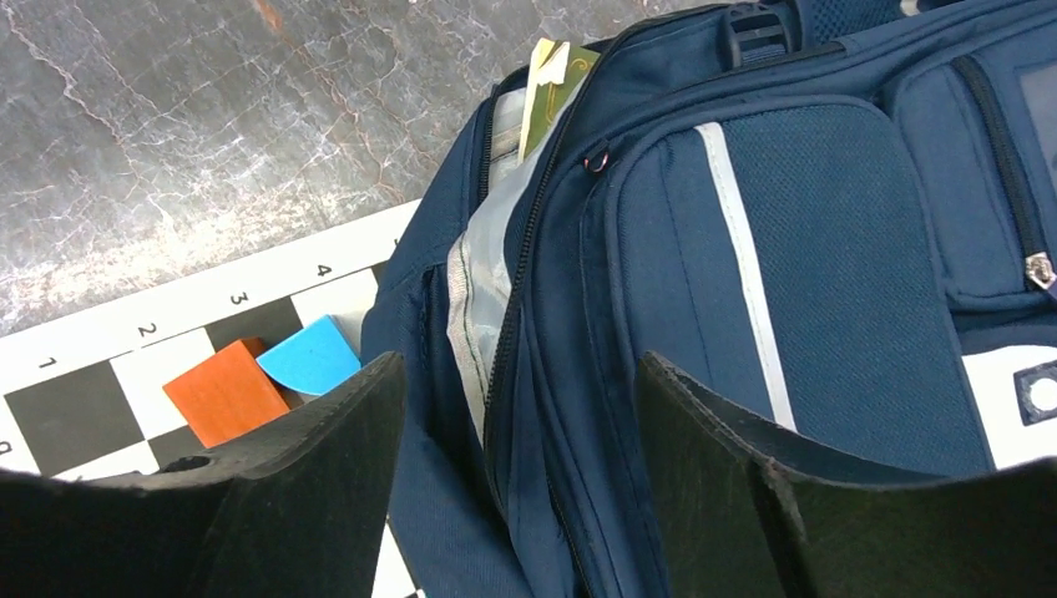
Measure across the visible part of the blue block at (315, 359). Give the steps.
Actual size ≈ 3.1 cm
Opposite edges: (278, 383), (348, 340)
Apparent size = √((348 − 278)² + (383 − 340)²) = 82 px
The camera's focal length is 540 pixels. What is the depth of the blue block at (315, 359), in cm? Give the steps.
Depth = focal length × actual size ÷ apparent size = 540 × 3.1 ÷ 82 = 20.4 cm
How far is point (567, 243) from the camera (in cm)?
18.5
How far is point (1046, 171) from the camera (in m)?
0.25
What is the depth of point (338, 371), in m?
0.21
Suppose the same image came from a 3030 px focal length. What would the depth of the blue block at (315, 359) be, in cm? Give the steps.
Depth = focal length × actual size ÷ apparent size = 3030 × 3.1 ÷ 82 = 114.5 cm
